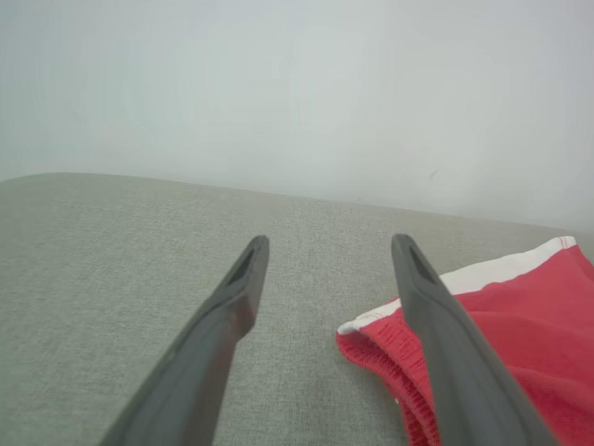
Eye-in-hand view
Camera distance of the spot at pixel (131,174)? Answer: Approximately 52.3 centimeters.
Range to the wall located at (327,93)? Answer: Approximately 44.1 centimeters.
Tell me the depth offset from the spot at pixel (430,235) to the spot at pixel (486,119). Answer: Approximately 12.8 centimeters.
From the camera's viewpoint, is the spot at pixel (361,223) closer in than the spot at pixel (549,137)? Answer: Yep.
